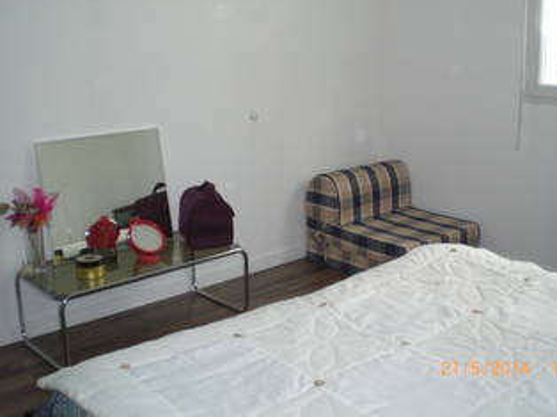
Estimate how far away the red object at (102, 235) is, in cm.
394.5
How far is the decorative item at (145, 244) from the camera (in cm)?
371.6
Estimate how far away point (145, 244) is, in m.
3.666
